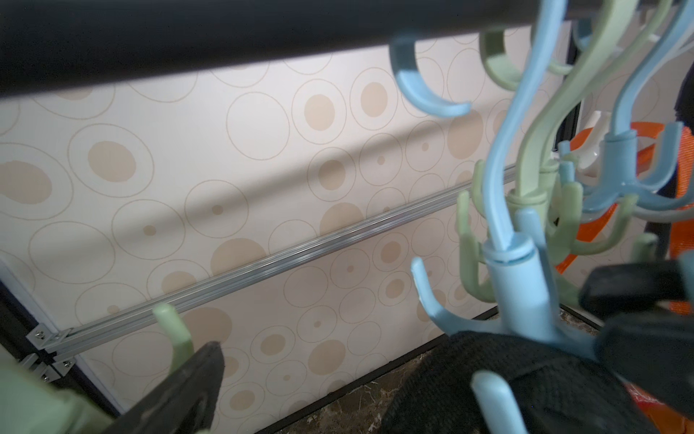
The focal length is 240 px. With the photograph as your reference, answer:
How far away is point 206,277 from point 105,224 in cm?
17.3

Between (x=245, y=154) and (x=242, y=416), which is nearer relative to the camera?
(x=245, y=154)

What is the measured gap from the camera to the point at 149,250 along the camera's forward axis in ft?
1.387

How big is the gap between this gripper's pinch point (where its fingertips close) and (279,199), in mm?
406

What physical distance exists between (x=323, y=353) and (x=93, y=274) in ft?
1.651

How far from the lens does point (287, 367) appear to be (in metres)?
0.615

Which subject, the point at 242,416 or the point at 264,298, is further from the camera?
the point at 242,416

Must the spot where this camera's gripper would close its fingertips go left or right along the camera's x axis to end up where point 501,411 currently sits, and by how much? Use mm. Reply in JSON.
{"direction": "right", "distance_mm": 43}

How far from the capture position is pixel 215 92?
0.385m

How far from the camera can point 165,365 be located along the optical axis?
49.9 cm

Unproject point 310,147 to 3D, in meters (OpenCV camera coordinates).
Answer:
(-0.064, -0.122, 0.461)

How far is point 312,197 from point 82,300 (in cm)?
42.6

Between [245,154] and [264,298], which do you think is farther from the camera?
[264,298]

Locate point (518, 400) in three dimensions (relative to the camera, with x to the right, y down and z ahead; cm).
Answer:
(4.9, 4.8, 6.7)

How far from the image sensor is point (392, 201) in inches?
22.25

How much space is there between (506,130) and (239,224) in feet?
1.524

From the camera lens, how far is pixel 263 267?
483 millimetres

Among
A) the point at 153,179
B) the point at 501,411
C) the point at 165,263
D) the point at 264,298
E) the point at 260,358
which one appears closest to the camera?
the point at 501,411

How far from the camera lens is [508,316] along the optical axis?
3.32 inches

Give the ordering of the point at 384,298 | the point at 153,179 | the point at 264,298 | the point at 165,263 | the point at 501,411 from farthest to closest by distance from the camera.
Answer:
the point at 384,298
the point at 264,298
the point at 165,263
the point at 153,179
the point at 501,411

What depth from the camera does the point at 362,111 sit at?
1.551 ft

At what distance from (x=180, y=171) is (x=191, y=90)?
0.122 metres

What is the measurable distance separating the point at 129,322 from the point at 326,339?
412 mm

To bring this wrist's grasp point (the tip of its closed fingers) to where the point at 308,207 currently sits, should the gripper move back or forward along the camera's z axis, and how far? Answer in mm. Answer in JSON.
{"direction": "forward", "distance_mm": 402}

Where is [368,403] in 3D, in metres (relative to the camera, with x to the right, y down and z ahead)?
(0.062, 0.450, 0.623)

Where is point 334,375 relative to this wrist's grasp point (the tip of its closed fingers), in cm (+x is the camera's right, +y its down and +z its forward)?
(-2.8, 36.7, 58.4)

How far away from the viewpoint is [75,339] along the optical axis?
405 mm
